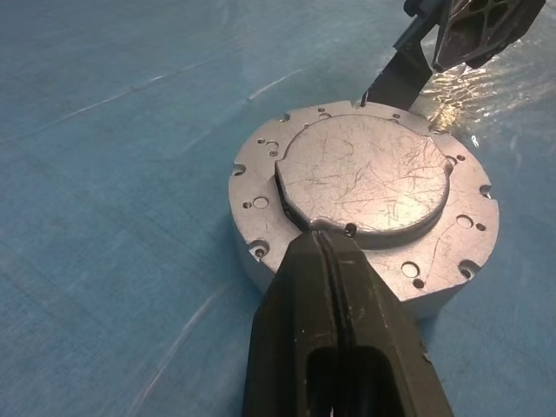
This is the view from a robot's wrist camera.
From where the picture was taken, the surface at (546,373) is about 11.4 centimetres away.
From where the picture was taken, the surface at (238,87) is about 22.9 centimetres away.
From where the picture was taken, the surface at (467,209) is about 11.8 centimetres away.
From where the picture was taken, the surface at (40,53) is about 24.5 centimetres away.
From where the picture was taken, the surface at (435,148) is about 12.7 centimetres away.
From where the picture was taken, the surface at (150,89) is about 22.2 centimetres away.
